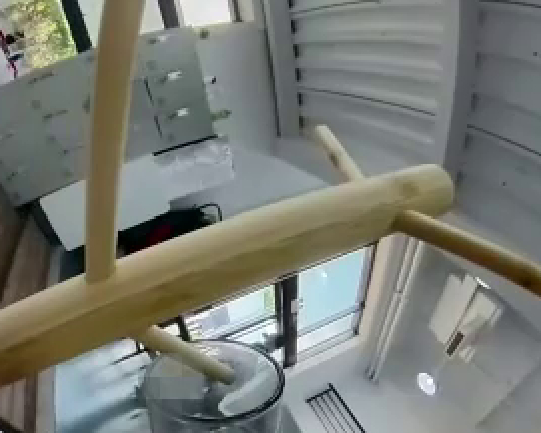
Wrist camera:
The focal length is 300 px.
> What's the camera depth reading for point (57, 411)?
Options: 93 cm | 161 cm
93 cm
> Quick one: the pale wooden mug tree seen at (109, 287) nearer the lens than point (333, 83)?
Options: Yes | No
Yes
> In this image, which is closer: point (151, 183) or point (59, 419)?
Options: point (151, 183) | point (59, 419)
point (59, 419)
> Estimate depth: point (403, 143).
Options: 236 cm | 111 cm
236 cm
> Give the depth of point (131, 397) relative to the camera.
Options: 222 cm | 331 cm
222 cm
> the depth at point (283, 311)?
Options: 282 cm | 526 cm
526 cm
